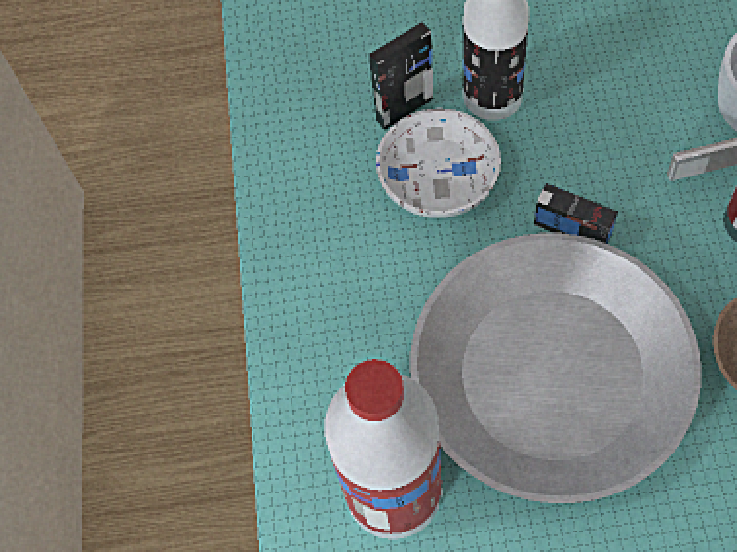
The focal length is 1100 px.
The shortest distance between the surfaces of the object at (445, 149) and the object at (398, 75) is 11 millimetres.
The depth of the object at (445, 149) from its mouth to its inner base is 18 millimetres.
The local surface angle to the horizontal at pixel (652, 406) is 34 deg.
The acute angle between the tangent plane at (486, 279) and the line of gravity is 54 deg.
